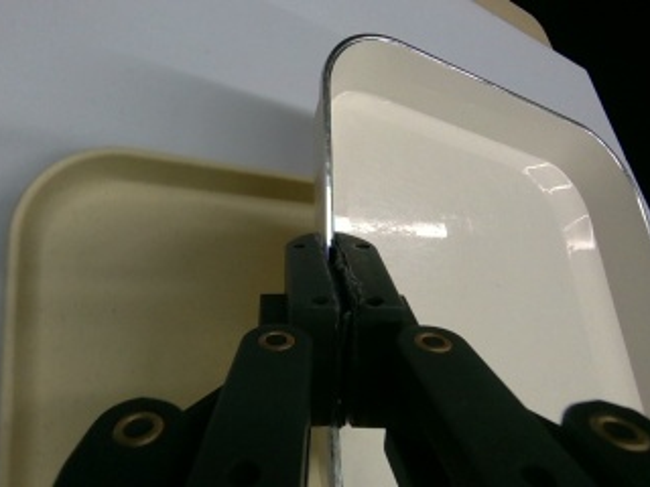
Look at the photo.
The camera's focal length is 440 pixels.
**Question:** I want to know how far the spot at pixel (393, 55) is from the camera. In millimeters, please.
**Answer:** Around 151 mm.

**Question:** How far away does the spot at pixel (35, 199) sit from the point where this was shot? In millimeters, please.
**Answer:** That's 127 mm.

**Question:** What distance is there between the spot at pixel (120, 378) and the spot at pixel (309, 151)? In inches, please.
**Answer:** My estimate is 5.7 in.

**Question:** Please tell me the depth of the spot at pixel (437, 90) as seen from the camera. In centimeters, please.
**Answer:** Roughly 17.2 cm.

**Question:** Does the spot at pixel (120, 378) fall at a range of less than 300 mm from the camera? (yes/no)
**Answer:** Yes

